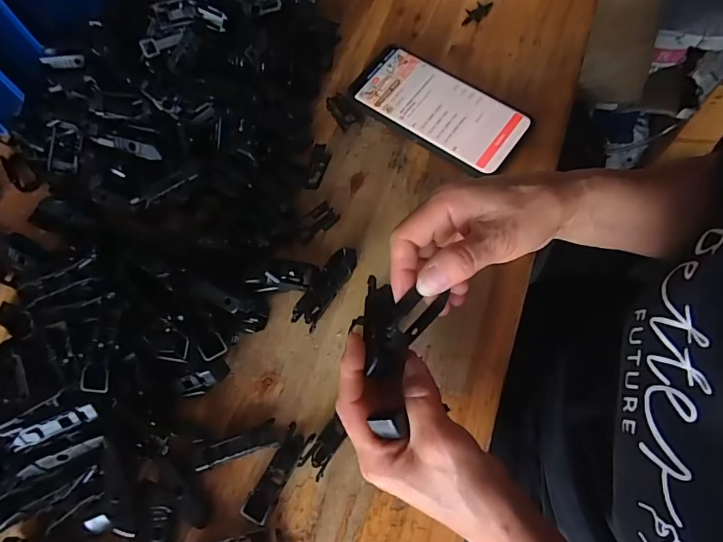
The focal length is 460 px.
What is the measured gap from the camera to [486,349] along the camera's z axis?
34.8cm

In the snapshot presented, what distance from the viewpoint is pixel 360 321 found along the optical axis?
1.162 ft

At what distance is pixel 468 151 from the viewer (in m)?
0.41

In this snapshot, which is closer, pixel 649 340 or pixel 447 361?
pixel 649 340

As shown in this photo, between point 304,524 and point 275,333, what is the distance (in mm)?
143

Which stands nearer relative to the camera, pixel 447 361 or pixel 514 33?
pixel 447 361

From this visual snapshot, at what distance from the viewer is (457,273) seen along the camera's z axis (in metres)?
0.26

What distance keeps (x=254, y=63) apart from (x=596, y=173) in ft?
1.00

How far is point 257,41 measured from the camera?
0.42 m

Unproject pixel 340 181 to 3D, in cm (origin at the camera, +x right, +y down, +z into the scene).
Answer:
(-1.9, -8.1, 42.3)

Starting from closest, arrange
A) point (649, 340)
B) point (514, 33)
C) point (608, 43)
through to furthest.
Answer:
point (649, 340), point (514, 33), point (608, 43)

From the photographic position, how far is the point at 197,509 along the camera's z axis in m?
0.31

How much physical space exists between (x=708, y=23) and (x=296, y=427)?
3.042ft

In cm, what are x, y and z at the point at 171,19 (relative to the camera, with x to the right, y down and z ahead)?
(-16.4, -21.7, 41.2)

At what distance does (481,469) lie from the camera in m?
0.24

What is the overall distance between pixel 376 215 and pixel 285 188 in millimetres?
84

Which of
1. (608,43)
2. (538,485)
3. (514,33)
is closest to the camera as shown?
(538,485)

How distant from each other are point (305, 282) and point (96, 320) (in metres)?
0.16

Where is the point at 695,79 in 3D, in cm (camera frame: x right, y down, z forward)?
(64.0, -36.4, 86.9)

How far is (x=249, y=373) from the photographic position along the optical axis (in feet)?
1.19

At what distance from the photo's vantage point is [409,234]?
0.28 metres

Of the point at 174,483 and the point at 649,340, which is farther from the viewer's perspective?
the point at 174,483

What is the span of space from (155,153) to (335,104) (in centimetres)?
16.9
